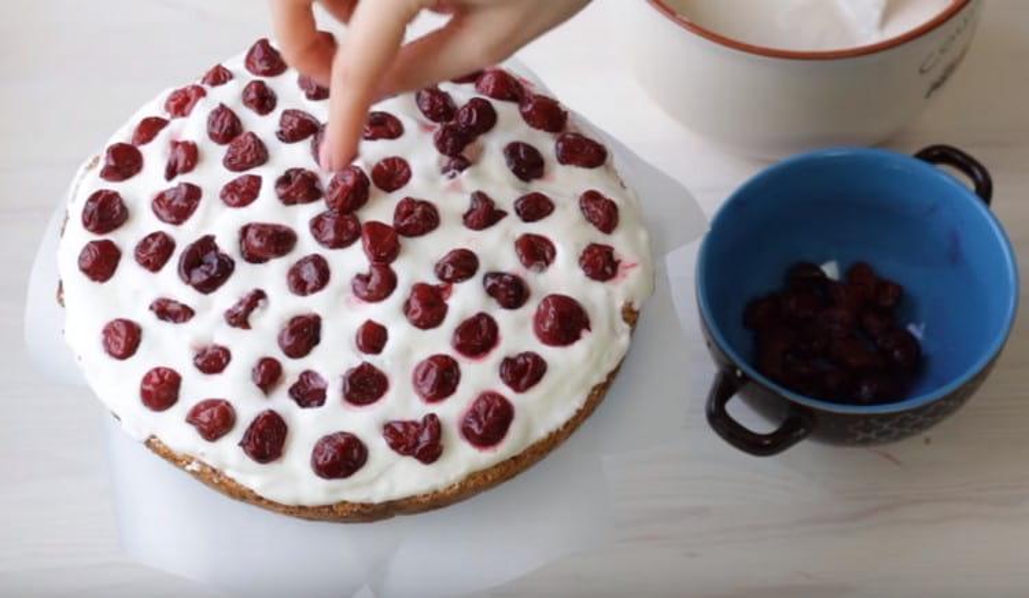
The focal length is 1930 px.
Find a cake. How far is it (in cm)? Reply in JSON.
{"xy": [350, 287], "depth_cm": 75.7}
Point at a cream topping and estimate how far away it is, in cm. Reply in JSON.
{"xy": [346, 306], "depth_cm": 75.4}
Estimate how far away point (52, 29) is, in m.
0.953
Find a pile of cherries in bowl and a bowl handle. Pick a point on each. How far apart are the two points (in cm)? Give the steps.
Pile of cherries in bowl: pixel (836, 336), depth ~ 83.1 cm
Bowl handle: pixel (748, 436), depth ~ 77.1 cm
Difference across the image ~ 5.9 cm
Depth difference = 83.1 - 77.1 = 6.0 cm
Straight-line distance = sqrt(difference across the image**2 + depth difference**2) = sqrt(5.9**2 + 6.0**2) = 8.4 cm
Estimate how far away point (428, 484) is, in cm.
73.5
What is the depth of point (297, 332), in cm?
74.3
